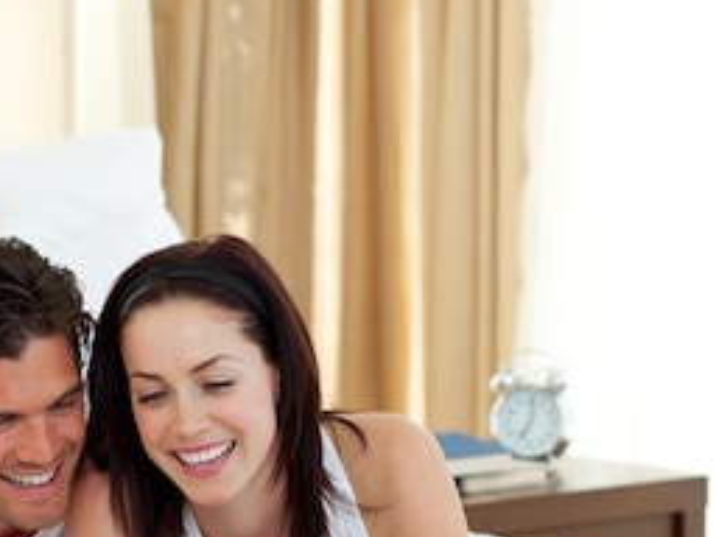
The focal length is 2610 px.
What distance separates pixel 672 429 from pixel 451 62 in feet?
2.48

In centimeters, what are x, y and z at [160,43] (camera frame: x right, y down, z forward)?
(-34, -39, 455)

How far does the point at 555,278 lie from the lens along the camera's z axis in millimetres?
4579

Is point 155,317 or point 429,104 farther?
point 429,104

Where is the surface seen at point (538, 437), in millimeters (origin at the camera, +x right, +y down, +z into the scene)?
(261, 245, 3798)

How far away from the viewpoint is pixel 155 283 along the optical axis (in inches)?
87.8

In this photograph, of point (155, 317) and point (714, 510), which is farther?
point (714, 510)

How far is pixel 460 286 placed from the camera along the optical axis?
4.67 meters

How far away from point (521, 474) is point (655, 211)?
0.81 m

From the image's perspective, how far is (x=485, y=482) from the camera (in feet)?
12.1

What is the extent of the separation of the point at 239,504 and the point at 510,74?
2287 millimetres

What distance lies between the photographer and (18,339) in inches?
85.6

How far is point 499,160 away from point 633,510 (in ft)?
3.33

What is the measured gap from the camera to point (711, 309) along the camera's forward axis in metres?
4.36

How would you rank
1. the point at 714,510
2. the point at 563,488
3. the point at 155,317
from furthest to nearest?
the point at 714,510, the point at 563,488, the point at 155,317

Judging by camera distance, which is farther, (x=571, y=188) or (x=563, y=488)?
(x=571, y=188)

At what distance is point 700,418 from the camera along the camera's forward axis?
14.4 ft

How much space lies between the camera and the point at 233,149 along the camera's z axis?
453cm

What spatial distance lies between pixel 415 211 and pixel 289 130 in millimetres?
276

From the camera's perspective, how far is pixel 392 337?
15.8 ft

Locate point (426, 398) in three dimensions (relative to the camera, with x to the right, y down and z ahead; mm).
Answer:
(124, 236, 4745)

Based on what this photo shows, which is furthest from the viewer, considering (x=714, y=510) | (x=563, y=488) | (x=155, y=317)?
(x=714, y=510)

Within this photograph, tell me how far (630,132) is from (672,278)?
0.27 m
